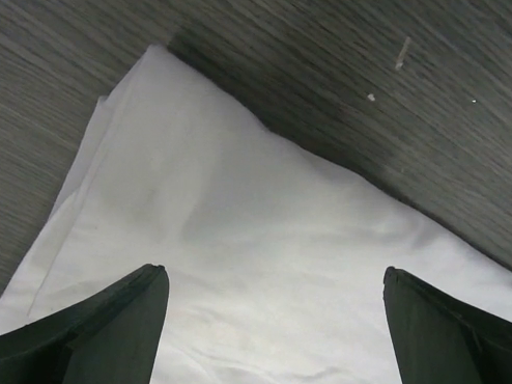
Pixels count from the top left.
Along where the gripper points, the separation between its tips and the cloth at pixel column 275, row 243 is 25 mm.
